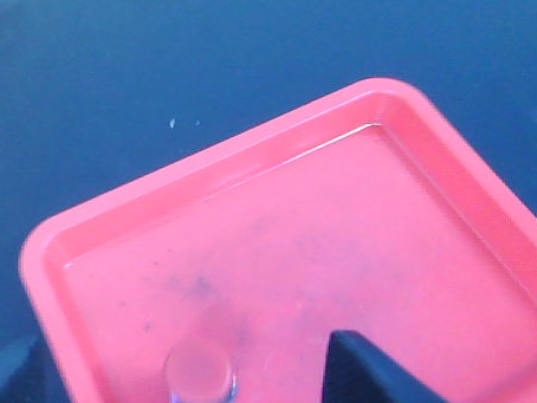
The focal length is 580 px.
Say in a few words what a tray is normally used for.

holding or carrying items

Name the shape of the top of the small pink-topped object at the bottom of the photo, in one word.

round

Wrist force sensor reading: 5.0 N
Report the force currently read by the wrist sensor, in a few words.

5.0 N

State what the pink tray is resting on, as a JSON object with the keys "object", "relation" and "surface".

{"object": "pink tray", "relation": "on", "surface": "dark blue surface"}

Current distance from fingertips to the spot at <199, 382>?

around 207 millimetres

